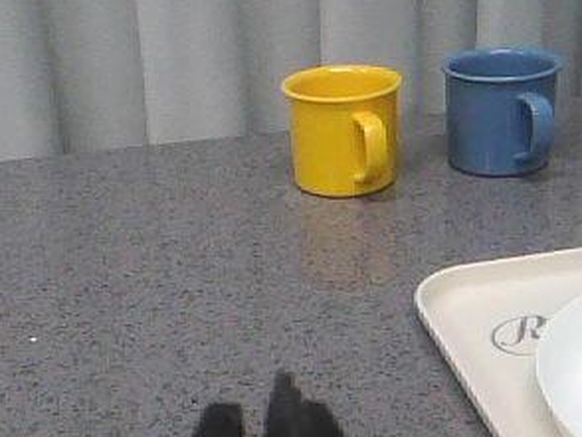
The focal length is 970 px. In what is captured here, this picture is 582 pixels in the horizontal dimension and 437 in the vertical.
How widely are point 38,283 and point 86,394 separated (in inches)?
4.99

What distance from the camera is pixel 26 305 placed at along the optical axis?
1.687ft

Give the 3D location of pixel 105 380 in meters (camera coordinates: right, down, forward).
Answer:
(-0.085, 0.074, 0.441)

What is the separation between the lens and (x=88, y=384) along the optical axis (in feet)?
1.438

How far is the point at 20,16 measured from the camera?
2.293 feet

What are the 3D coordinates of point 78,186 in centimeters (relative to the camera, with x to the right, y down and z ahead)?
(-14.9, -2.2, 67.8)

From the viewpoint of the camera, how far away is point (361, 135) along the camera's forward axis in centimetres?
60.3

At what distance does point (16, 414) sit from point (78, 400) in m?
0.027

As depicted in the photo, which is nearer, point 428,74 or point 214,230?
point 214,230

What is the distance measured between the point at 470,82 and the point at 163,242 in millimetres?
221

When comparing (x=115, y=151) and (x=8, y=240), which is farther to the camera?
(x=115, y=151)

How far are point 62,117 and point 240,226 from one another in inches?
8.84

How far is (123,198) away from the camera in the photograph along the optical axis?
65.2cm

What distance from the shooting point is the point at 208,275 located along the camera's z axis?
0.533 metres

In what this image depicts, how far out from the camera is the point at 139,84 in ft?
2.437

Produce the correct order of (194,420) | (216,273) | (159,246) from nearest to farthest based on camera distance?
(194,420) → (216,273) → (159,246)

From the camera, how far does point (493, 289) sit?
0.494 metres

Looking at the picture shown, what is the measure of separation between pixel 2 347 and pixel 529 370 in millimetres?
251

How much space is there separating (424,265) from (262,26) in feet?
0.957

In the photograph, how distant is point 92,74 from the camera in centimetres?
73.8

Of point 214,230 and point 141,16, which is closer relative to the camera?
point 214,230

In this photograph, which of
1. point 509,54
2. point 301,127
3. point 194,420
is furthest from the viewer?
point 509,54

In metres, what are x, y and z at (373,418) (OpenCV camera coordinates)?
(0.034, 0.083, 0.402)
